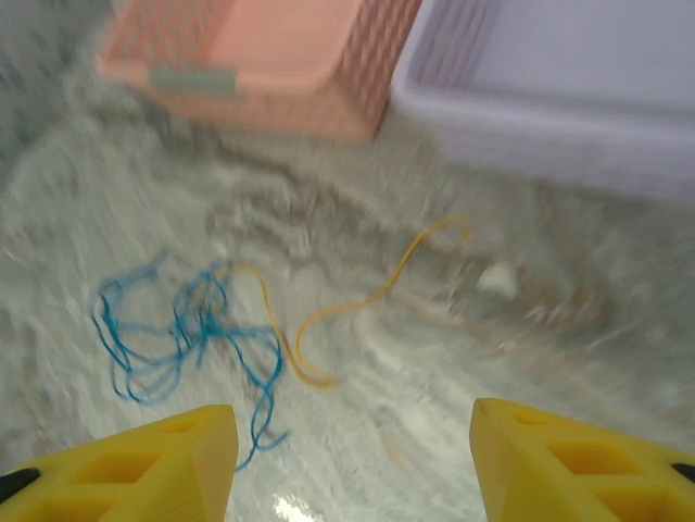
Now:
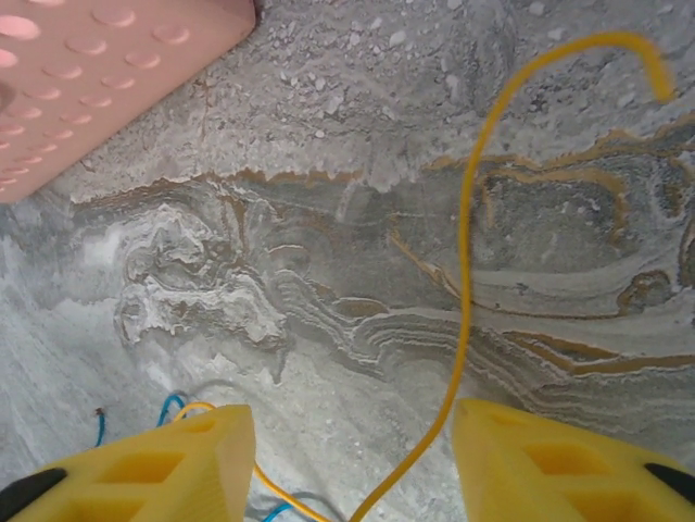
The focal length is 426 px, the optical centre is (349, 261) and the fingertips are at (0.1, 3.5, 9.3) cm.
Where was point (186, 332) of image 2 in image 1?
[254, 235]
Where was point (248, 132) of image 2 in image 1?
[342, 173]
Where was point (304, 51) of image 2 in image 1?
[383, 161]
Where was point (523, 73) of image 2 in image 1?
[448, 218]
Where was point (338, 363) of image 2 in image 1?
[325, 280]
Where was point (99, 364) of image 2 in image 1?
[179, 227]
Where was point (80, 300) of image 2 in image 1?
[190, 192]
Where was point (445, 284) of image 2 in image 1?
[385, 270]
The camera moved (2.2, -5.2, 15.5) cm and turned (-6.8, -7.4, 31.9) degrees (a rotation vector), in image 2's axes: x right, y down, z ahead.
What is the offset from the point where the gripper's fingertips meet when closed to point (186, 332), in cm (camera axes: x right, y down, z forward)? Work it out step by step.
Same point in image 1: (254, 235)
Lens distortion: small
Corrected for the turn = (254, 235) rotated by (6.8, 7.4, -31.9) degrees = (294, 226)
Disparity in x = 294 − 186 = 108 px
Pixels from centre = 294 − 349 = -55 px
Depth = (focal length × move right − pixels from centre × move ahead) / disparity = (426 × 2.2 − (-55) × 15.5) / 108 = (937.2 − (-852.5)) / 108 = 1789.7 / 108 = 16.6 cm
Right of the camera = (x − centre x) × depth / focal length = (186 − 349) × 16.6 / 426 = -6.4 cm
Down from the camera = (y − centre y) × depth / focal length = (332 − 261) × 16.6 / 426 = 2.8 cm
Offset = (right, down, depth) − fingertips = (-6.4, 2.8, 16.6) − (0.1, 3.5, 9.3) = (-6.5, -0.7, 7.3) cm
Between the fingers? no
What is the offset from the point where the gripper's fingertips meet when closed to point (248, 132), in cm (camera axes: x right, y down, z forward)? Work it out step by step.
Same point in image 1: (342, 173)
Lens distortion: small
Corrected for the turn = (342, 173) rotated by (6.8, 7.4, -31.9) degrees = (334, 124)
Disparity in x = 334 − 248 = 86 px
Pixels from centre = 334 − 349 = -15 px
Depth = (focal length × move right − pixels from centre × move ahead) / disparity = (426 × 2.2 − (-15) × 15.5) / 86 = (937.2 − (-232.5)) / 86 = 1169.7 / 86 = 13.6 cm
Right of the camera = (x − centre x) × depth / focal length = (248 − 349) × 13.6 / 426 = -3.2 cm
Down from the camera = (y − centre y) × depth / focal length = (132 − 261) × 13.6 / 426 = -4.1 cm
Offset = (right, down, depth) − fingertips = (-3.2, -4.1, 13.6) − (0.1, 3.5, 9.3) = (-3.3, -7.6, 4.3) cm
Between the fingers? no
